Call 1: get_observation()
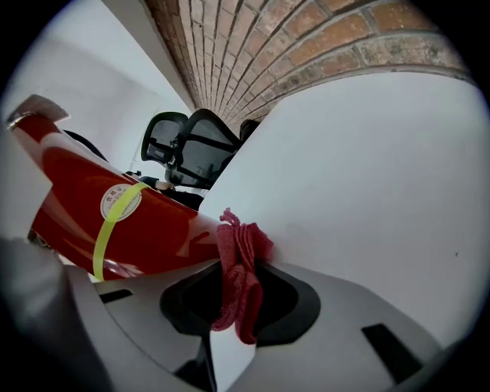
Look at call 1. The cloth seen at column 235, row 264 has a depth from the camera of 9.0 cm.
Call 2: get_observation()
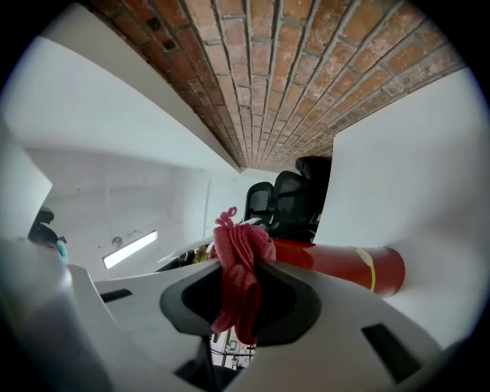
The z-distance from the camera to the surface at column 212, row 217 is 274.9 cm.
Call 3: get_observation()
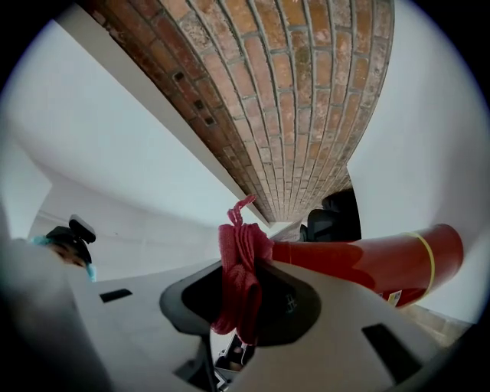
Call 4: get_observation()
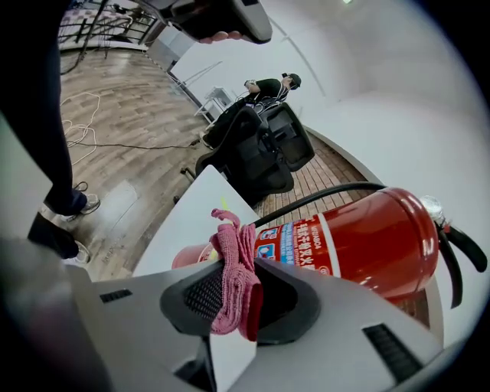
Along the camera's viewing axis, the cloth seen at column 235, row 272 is 8.6 cm out.
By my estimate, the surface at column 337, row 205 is 60.2 cm from the camera.
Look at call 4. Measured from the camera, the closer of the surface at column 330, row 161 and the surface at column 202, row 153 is the surface at column 330, row 161.
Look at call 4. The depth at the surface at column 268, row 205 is 102.2 cm.
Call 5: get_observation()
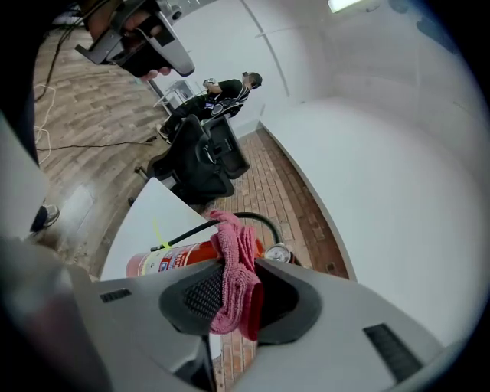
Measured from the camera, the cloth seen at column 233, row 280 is 8.4 cm away.
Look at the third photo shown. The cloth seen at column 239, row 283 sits 7.8 cm from the camera.
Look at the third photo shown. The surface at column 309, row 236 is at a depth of 56.3 cm.
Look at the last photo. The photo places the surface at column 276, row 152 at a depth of 124.5 cm.
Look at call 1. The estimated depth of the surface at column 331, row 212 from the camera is 9.0 cm.
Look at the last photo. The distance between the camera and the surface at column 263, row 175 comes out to 108.0 cm.
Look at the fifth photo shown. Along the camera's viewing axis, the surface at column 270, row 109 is 179.4 cm out.
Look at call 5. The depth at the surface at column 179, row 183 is 73.8 cm.
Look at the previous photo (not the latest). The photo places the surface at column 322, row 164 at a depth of 91.3 cm.
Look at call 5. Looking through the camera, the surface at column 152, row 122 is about 128.0 cm away.
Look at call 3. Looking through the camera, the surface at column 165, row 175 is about 52.8 cm away.
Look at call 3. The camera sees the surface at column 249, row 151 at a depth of 55.5 cm.
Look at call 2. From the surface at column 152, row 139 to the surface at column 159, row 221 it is 267.5 cm.
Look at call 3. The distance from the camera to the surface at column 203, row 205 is 99.8 cm.
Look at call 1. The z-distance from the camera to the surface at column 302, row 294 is 4.7 cm.
